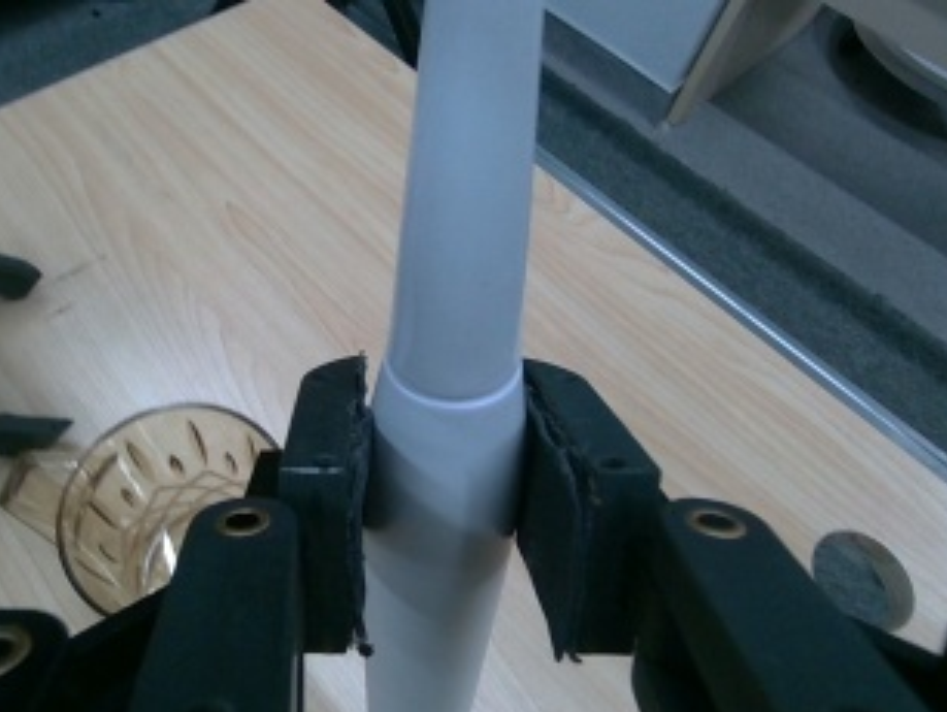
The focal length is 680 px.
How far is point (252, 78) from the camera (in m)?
0.471
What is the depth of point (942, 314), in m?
1.203
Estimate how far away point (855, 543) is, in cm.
34.5
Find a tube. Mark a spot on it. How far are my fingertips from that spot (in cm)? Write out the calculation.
Where the fingertips would meet: at (432, 410), depth ≈ 11.2 cm
Tube: at (465, 233), depth ≈ 7.4 cm
Forward = object depth − fingertip depth = 7.4 − 11.2 = -3.8 cm
Right of the fingertips ≈ 0.1 cm
Down from the fingertips ≈ -2.2 cm
Straight-line distance = √(forward² + right² + down²) = √((-3.8)² + 0.1² + (-2.2)²) = 4.4 cm
